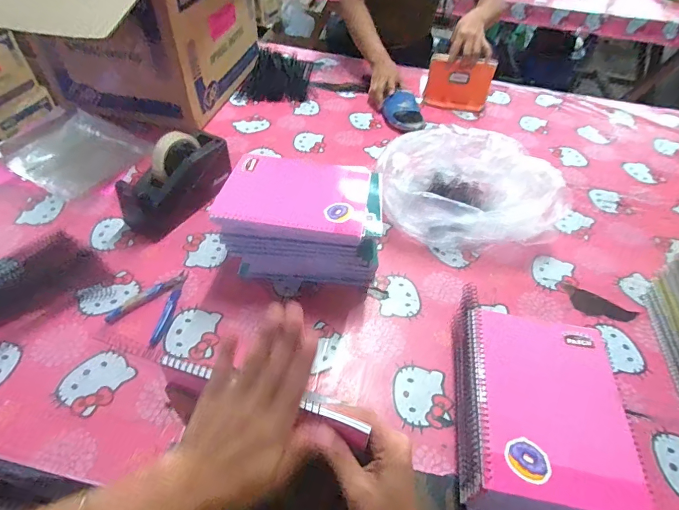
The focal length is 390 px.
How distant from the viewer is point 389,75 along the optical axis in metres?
0.98

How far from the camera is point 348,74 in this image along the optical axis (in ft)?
3.88

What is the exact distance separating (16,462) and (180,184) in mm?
429

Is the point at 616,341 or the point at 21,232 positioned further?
the point at 21,232

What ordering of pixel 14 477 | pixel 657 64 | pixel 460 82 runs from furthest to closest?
1. pixel 657 64
2. pixel 460 82
3. pixel 14 477

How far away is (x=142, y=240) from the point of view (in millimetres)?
672

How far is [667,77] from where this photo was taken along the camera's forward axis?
205.4 centimetres

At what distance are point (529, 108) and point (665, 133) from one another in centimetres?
34.5

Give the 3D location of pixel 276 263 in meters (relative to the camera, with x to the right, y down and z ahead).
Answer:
(-0.098, 0.014, 0.613)

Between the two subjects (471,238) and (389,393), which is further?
(471,238)

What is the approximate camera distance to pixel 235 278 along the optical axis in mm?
623

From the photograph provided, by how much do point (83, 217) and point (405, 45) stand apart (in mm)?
1086

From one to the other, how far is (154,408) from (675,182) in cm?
109.3

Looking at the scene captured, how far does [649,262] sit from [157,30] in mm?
1002

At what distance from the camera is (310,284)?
60.9 cm

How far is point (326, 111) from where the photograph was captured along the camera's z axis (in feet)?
3.28

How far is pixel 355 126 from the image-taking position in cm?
96.2

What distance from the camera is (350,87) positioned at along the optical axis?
1.13 m

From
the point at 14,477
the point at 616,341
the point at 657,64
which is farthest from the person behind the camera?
the point at 657,64

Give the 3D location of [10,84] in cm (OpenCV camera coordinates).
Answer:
(-152.7, -79.1, 182.4)

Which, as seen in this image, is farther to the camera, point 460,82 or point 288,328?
point 460,82

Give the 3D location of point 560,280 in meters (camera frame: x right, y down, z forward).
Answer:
(0.366, 0.042, 0.651)

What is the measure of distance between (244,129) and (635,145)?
953mm
